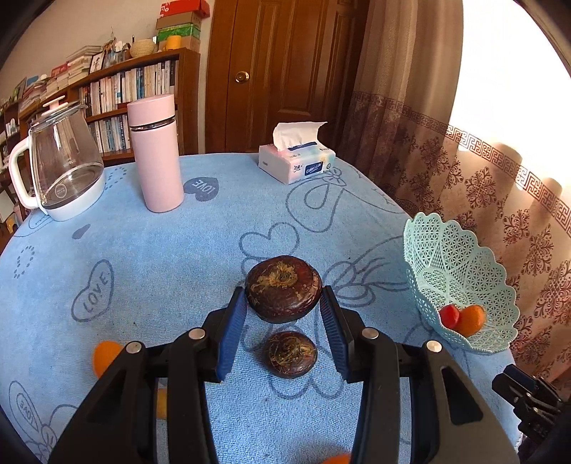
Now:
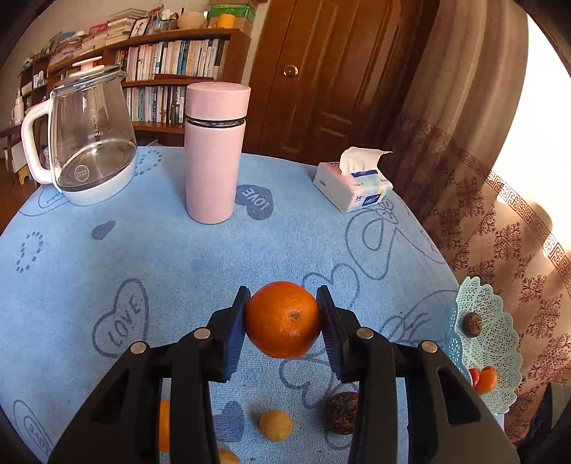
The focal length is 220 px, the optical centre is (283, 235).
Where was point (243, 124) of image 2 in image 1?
[173, 122]
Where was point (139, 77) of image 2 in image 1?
[104, 110]
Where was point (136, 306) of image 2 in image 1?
[105, 279]
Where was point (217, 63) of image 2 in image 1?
[172, 83]
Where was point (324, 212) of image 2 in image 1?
[267, 186]
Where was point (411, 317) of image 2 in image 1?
[362, 262]
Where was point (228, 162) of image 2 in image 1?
[169, 157]
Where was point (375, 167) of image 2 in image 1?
[314, 139]
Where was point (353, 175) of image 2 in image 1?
[290, 149]
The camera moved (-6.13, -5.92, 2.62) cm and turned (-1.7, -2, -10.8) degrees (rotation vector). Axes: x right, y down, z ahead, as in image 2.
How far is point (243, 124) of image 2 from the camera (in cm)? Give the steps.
Match in image 1: (173, 122)
Lens distortion: too large to triangulate
Depth ≈ 19.9 cm
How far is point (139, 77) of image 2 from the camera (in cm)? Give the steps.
Match in image 1: (104, 110)
Lens distortion: too large to triangulate
Depth ≈ 74.9 cm
